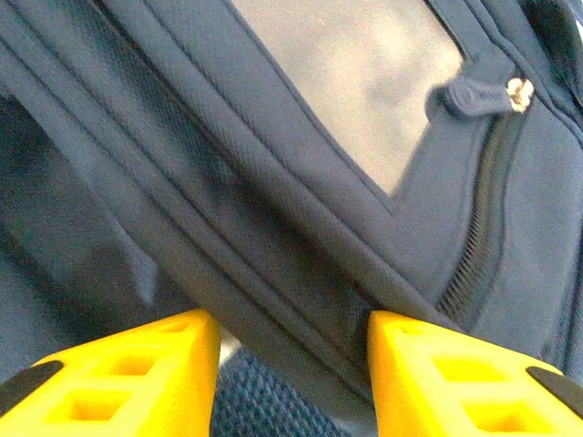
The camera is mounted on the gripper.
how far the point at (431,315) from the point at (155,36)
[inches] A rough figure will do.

My estimate is 3in.

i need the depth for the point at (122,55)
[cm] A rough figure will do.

I'd say 7cm.

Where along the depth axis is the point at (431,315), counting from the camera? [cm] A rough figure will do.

Its depth is about 9cm.

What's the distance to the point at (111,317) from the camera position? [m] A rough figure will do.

About 0.09m.

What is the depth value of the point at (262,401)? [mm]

Approximately 92mm.

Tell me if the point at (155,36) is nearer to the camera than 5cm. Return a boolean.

False

